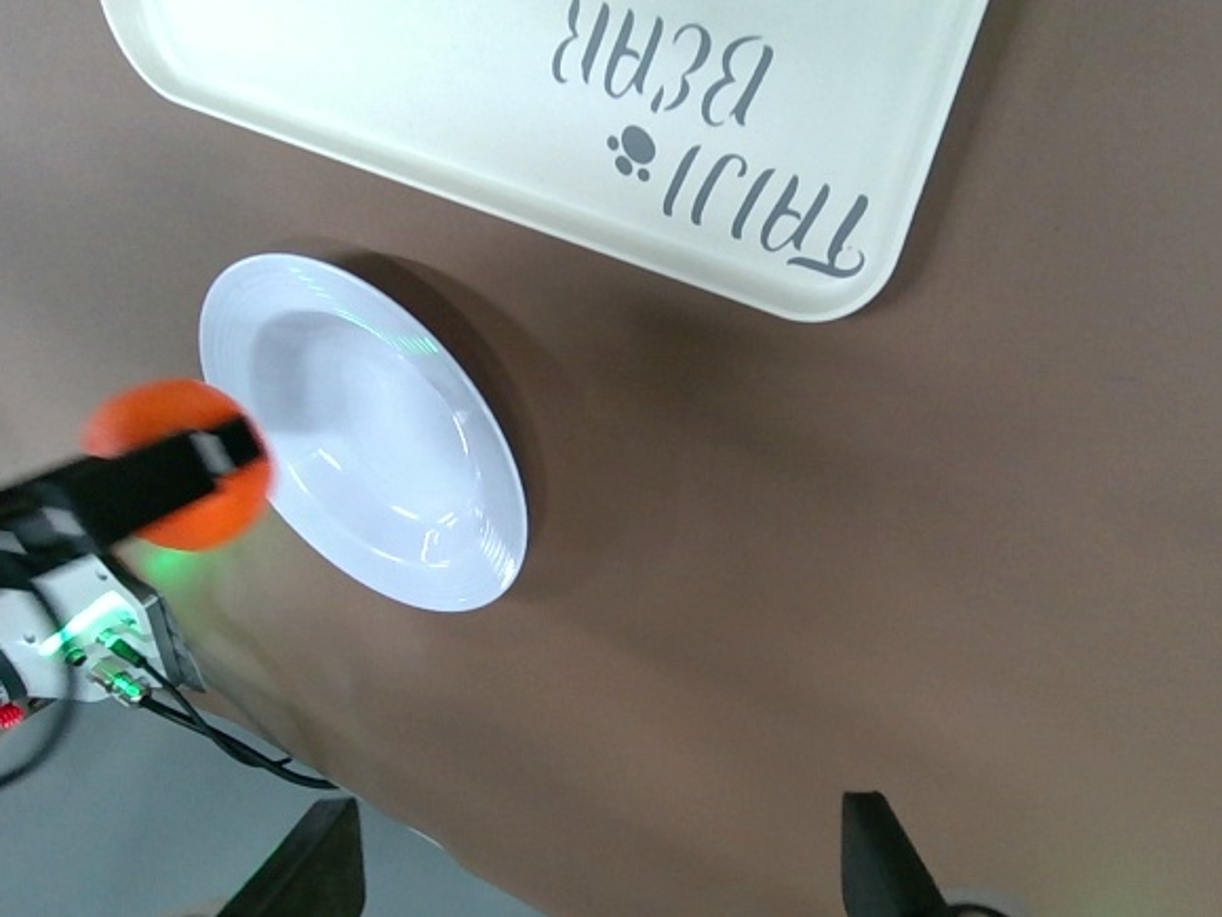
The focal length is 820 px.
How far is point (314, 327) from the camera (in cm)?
42.3
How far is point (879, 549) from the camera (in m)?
0.362
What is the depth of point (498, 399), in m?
0.420
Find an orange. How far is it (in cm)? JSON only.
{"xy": [237, 502], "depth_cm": 34.1}
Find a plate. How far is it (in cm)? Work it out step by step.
Pixel: (390, 443)
Edges: (273, 255), (463, 610)
Size in the image = sqrt((463 - 273)**2 + (610 - 255)**2) = 403 px
Physical size ~ 21.3 cm
Depth = focal length * physical size / size in the image = 820 * 21.3 / 403 = 43.3 cm
